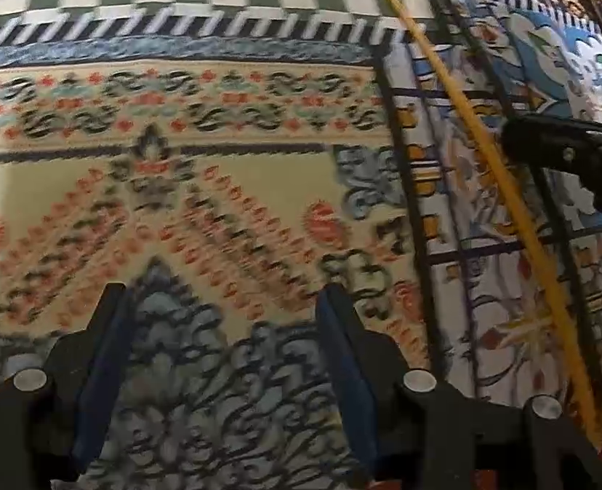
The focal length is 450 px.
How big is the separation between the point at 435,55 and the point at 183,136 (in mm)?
117

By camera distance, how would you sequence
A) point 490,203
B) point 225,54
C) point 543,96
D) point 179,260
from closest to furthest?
1. point 179,260
2. point 225,54
3. point 490,203
4. point 543,96

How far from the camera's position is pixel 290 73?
0.156 meters

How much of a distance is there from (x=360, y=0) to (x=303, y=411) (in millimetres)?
165

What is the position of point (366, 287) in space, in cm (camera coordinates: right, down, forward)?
(2.2, 1.4, 14.6)

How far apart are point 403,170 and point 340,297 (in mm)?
69

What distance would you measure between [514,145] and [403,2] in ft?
0.268

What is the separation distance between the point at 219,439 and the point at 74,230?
7.7cm

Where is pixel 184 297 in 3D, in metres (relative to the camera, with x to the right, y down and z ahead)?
(-0.034, 0.016, 0.128)

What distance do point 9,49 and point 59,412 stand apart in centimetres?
13.2

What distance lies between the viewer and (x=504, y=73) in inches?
7.44

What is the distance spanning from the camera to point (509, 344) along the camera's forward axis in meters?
0.159

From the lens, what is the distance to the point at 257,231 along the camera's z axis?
0.457ft

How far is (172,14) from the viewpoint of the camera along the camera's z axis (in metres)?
0.147

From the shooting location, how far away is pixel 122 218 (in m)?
0.127

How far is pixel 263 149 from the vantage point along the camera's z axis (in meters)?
0.146

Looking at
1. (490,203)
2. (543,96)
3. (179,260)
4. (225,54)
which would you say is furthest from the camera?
(543,96)

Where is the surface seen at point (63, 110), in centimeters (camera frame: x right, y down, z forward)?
(-7.8, -4.4, 12.8)

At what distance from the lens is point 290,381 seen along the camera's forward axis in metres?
0.132

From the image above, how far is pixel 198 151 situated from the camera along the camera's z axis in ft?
0.456

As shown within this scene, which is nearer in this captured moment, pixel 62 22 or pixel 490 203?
pixel 62 22

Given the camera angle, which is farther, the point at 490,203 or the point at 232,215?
the point at 490,203

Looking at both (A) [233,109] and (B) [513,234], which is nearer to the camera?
(A) [233,109]
